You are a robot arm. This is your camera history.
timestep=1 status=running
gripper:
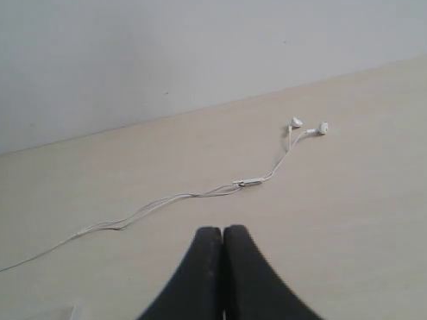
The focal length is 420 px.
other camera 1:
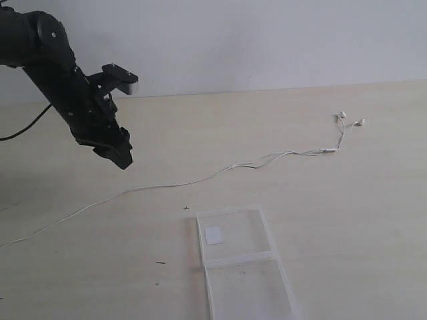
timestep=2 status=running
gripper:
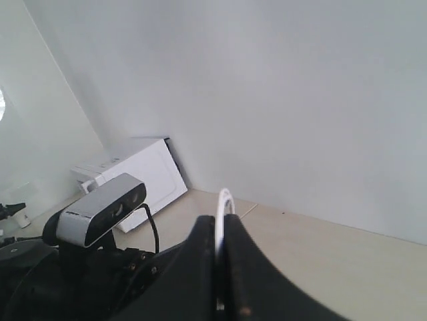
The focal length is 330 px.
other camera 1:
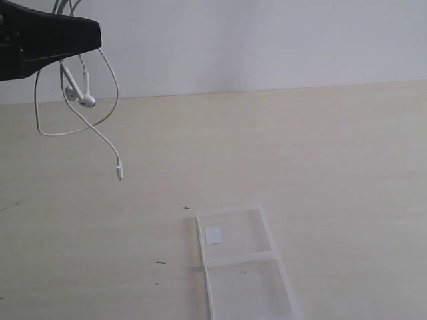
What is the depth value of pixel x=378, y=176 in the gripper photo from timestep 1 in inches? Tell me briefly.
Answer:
Looks like 17.9 in.
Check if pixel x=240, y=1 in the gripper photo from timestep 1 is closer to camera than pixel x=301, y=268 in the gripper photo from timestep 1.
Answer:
no
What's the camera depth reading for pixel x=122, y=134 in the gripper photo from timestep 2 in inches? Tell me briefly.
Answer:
Its depth is about 71.2 in.
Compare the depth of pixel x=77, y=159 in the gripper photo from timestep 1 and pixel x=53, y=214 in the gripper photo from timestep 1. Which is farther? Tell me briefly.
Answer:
Looks like pixel x=77, y=159 in the gripper photo from timestep 1.
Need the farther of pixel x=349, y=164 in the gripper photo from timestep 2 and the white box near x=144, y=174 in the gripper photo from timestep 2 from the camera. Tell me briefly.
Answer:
My answer is the white box near x=144, y=174 in the gripper photo from timestep 2.
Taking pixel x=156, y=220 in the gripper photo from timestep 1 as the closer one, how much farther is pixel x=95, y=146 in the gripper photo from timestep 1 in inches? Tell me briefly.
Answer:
Approximately 9.0 in.
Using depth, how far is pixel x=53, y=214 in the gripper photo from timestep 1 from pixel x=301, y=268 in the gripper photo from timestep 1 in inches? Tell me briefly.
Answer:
That's roughly 13.6 in.
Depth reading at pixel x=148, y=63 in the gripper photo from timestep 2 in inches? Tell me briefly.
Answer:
Close to 47.7 in.
